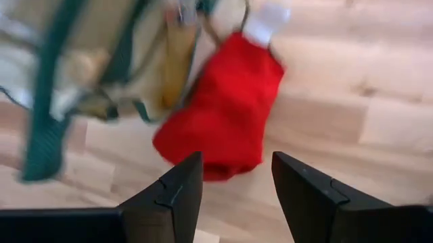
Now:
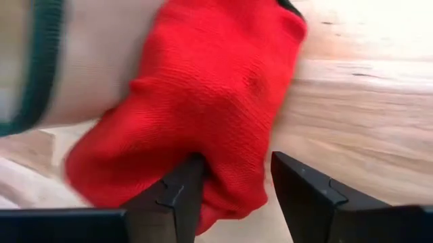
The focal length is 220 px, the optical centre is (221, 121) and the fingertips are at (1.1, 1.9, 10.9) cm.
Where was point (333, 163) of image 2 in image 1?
[289, 138]
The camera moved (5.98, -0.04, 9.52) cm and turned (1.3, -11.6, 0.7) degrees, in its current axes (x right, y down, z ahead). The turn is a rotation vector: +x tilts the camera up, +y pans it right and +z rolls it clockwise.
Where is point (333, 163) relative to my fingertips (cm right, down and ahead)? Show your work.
Match in image 1: (289, 138)
Lens distortion: small, but the shift is too small to rely on once the turn is undone
Depth by eye ~ 11.6 cm
Right of the camera = (x - centre x) * depth / focal length = (333 - 221) * 11.6 / 220 = 5.9 cm
Down from the camera = (y - centre y) * depth / focal length = (163 - 121) * 11.6 / 220 = 2.2 cm
From the fingertips = (right, down, depth) - fingertips = (5.9, 2.2, 11.6) - (1.1, 1.9, 10.9) = (4.8, 0.3, 0.7) cm
If I closed now, would that point be between the fingertips? maybe
